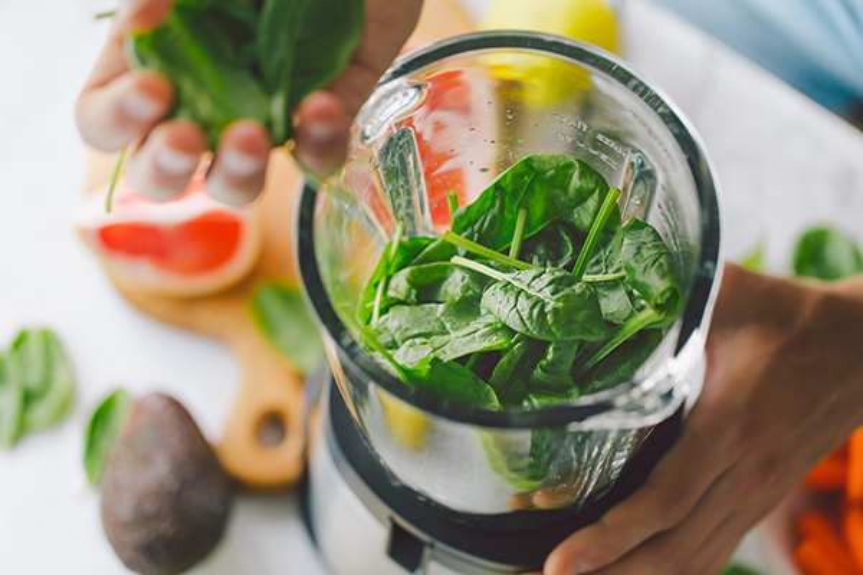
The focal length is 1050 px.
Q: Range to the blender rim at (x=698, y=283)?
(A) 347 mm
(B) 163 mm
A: (A)
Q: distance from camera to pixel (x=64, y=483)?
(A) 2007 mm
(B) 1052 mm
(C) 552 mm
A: (C)
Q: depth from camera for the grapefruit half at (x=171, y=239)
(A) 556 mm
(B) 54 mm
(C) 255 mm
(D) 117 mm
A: (A)
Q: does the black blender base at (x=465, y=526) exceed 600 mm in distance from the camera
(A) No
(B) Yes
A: (A)
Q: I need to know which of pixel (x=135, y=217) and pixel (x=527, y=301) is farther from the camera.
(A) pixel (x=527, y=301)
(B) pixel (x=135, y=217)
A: (B)
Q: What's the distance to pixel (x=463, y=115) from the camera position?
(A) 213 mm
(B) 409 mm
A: (B)
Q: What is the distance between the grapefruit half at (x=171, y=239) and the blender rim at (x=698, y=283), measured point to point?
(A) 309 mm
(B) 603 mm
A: (A)
